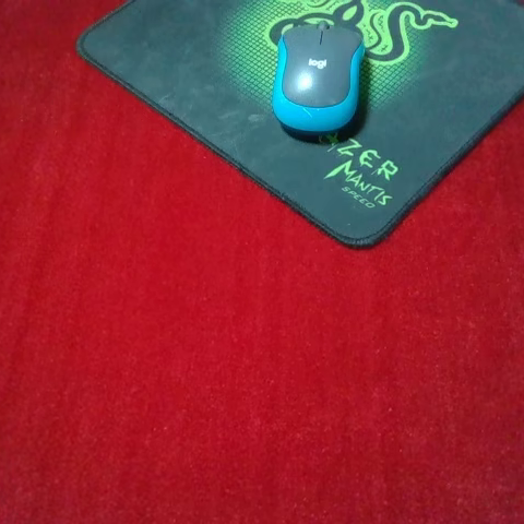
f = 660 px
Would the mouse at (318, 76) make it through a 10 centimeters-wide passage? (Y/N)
Y
